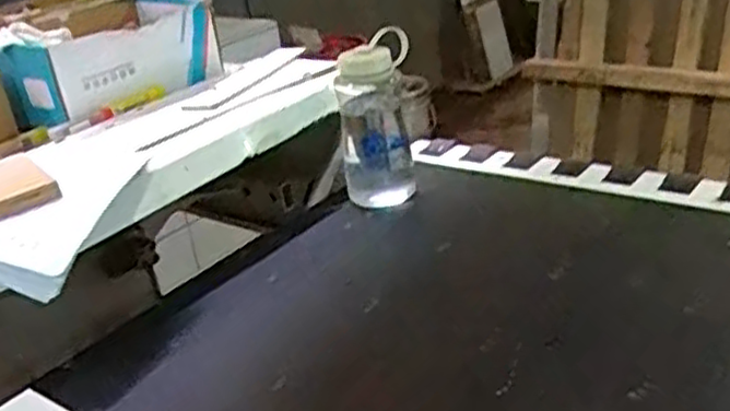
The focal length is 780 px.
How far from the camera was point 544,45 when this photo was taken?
9.053ft

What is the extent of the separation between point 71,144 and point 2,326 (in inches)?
10.19

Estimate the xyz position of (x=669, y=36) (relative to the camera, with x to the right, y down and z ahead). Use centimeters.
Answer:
(98.7, -54.8, 251.6)

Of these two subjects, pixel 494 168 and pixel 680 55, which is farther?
pixel 680 55

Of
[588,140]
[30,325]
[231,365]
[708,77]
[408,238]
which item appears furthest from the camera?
[588,140]

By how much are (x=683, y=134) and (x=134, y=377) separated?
7.349ft

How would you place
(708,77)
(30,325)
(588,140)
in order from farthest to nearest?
(588,140)
(708,77)
(30,325)

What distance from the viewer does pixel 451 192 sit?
99.1 centimetres

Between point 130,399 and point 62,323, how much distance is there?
0.44 m

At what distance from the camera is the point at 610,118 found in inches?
107.20

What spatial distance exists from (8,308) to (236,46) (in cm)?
181.6

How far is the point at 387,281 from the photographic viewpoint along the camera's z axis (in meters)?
0.82

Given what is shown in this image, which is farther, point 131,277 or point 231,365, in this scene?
point 131,277

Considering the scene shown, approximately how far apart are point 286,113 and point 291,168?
347mm

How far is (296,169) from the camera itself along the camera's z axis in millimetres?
1348

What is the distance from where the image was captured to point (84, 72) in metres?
0.99

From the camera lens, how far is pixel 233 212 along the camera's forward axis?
129.5cm

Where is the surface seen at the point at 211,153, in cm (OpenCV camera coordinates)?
(-18.0, -6.1, 91.0)

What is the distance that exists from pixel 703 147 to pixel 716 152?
0.05 metres

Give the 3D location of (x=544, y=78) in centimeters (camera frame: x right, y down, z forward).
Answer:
(62.9, -44.6, 271.7)

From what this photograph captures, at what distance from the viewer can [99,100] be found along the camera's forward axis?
1036 millimetres

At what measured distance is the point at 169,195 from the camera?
2.799 feet
